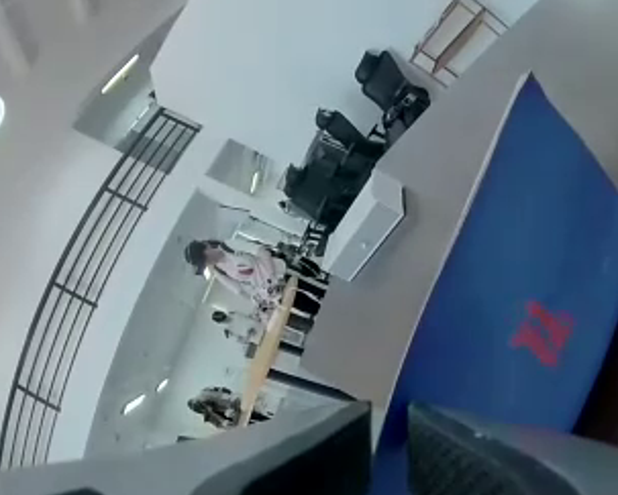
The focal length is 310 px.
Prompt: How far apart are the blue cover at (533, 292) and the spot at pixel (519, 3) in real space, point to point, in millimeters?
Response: 2842

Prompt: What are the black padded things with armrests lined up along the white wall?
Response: They are office chairs.

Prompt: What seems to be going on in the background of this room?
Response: People working at a table

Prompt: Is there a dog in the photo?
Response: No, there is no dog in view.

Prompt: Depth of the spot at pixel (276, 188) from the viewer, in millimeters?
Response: 5079

